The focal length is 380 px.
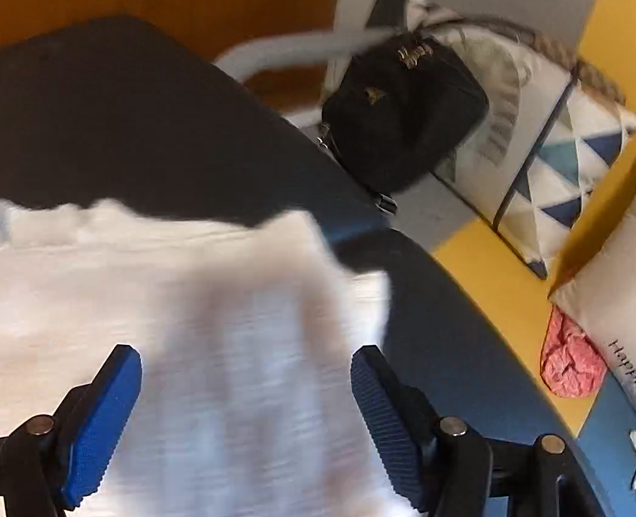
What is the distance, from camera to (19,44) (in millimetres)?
516

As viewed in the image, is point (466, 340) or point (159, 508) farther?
point (466, 340)

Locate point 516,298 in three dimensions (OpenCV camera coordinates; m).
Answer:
(0.316, 0.065, 0.538)

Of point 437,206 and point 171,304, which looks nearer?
point 171,304

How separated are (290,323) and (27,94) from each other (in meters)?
0.51

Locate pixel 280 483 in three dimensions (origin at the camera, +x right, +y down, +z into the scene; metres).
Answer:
(-0.013, 0.101, 0.148)

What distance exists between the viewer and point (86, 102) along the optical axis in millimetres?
374

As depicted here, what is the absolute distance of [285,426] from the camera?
16.6 centimetres

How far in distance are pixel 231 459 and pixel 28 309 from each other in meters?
0.14

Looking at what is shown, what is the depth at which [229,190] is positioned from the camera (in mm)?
307

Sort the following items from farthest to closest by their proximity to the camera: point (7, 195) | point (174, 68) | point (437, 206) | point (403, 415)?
point (437, 206), point (174, 68), point (7, 195), point (403, 415)

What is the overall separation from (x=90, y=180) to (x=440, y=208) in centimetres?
53.6

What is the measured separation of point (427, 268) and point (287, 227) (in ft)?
0.39

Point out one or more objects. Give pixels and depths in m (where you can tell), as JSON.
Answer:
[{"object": "table", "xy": [107, 108], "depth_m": 0.367}, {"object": "pink cloth", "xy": [571, 359]}, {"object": "black bag", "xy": [406, 121], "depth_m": 0.536}, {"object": "triangle-patterned cushion", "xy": [577, 163]}]

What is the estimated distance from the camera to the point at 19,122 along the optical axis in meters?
0.34

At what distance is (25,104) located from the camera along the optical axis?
364 mm

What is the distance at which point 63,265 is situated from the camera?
0.637 ft

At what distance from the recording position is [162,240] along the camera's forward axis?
22.9 centimetres
